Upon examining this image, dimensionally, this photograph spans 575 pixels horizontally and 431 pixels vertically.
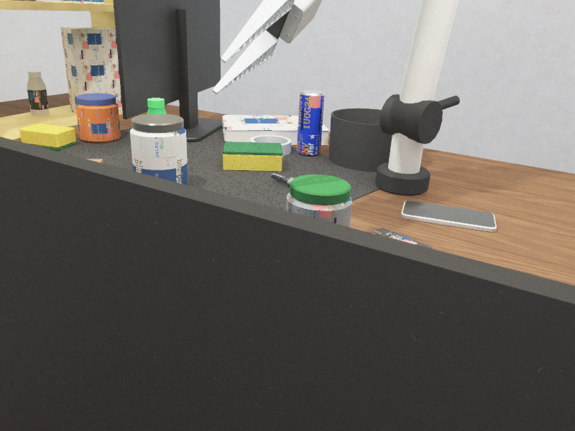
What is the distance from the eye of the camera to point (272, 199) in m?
0.821

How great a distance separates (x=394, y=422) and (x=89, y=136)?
962 mm

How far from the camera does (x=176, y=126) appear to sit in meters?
0.790

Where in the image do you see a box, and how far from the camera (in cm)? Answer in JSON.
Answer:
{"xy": [91, 62], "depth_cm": 125.4}

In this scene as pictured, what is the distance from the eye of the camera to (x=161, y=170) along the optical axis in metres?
0.797

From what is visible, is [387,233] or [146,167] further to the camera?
[146,167]

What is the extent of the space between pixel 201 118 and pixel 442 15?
28.29 inches

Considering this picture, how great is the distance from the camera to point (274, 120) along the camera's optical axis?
1230 mm

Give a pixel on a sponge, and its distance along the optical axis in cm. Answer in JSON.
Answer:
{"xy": [49, 136], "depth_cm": 101.4}

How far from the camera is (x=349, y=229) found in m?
0.303

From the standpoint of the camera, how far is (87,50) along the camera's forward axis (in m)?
1.238

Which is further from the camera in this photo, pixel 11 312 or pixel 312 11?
pixel 312 11

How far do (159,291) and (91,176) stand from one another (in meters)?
0.104

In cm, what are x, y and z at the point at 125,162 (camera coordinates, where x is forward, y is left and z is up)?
(97.0, 31.8, 10.4)

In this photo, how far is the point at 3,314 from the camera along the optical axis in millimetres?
532

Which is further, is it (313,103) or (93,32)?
(93,32)

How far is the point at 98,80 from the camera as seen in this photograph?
1.281 meters

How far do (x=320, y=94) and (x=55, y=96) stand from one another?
996 mm

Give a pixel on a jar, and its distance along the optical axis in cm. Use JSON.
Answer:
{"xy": [159, 146], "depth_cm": 78.2}

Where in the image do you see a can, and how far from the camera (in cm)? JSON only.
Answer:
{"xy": [310, 123], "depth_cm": 103.7}

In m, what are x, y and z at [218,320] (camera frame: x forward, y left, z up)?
(0.364, 0.051, -0.077)
